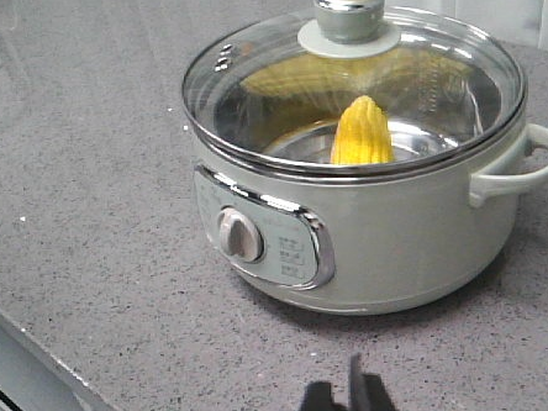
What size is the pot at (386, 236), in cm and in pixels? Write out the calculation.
Real span ~ 24.6 cm
Edges: (204, 229), (524, 73)
Span in pixels = sqrt((524 - 204)**2 + (229 - 73)**2) = 356 px
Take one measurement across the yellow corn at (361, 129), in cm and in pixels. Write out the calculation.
Real span ~ 4.2 cm
Edges: (336, 131), (389, 128)
Span in pixels = sqrt((389 - 336)**2 + (131 - 128)**2) = 53 px
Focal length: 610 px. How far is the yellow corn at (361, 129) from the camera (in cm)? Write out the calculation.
Depth = focal length * real span / span in pixels = 610 * 4.2 / 53 = 48.3 cm
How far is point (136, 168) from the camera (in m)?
0.620
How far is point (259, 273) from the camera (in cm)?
41.0
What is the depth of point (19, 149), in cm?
66.1
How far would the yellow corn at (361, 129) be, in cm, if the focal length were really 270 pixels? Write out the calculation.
Depth = focal length * real span / span in pixels = 270 * 4.2 / 53 = 21.4 cm
